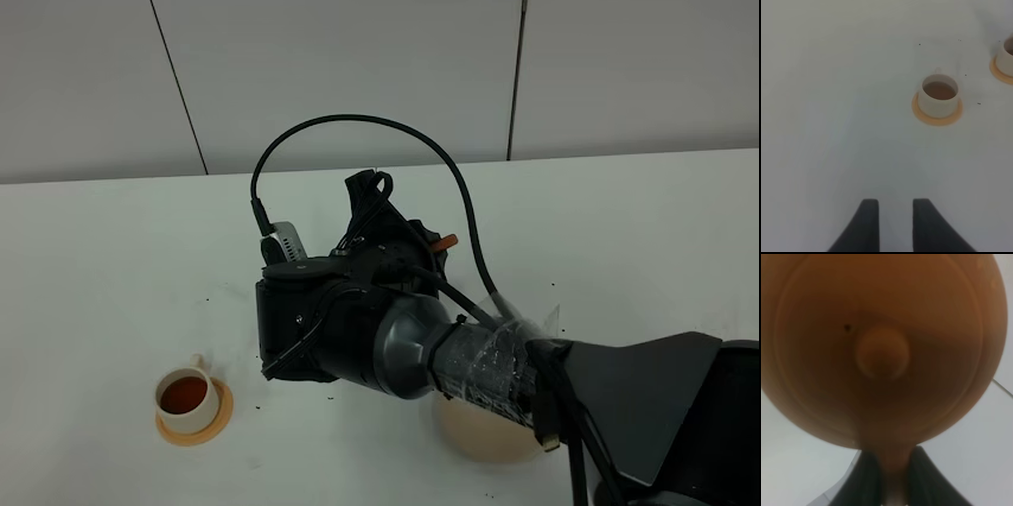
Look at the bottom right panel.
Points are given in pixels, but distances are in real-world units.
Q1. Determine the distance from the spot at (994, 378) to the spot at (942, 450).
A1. roughly 147 mm

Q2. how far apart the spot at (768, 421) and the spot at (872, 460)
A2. roughly 217 mm

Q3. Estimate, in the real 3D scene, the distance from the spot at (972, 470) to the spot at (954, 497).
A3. roughly 440 mm

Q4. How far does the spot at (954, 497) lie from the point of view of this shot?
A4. roughly 81 mm

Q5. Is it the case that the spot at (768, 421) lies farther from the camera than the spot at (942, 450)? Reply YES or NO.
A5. NO

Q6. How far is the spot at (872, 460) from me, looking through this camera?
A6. roughly 103 mm

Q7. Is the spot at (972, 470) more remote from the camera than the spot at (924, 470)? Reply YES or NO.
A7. YES

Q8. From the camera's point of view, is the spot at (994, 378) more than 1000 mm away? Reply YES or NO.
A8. NO

